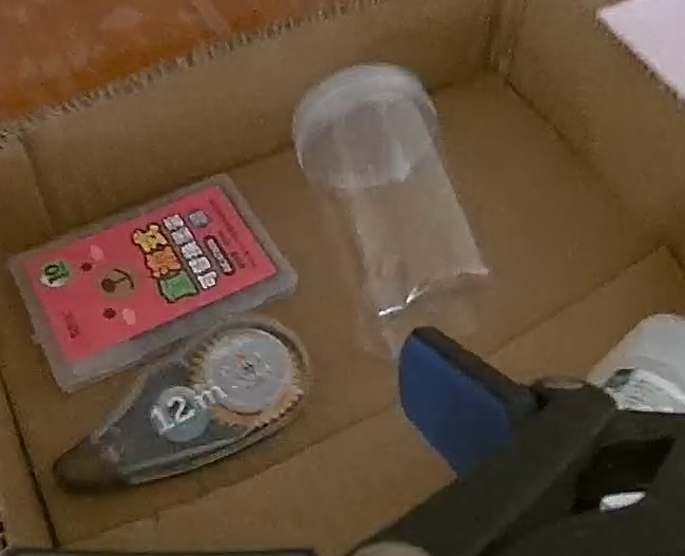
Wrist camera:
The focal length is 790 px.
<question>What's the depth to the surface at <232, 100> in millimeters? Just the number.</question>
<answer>275</answer>
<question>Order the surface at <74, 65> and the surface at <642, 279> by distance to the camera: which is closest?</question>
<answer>surface at <642, 279></answer>
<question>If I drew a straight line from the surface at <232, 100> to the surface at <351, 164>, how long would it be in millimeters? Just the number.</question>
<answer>56</answer>
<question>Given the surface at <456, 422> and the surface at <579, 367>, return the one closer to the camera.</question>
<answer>surface at <456, 422></answer>
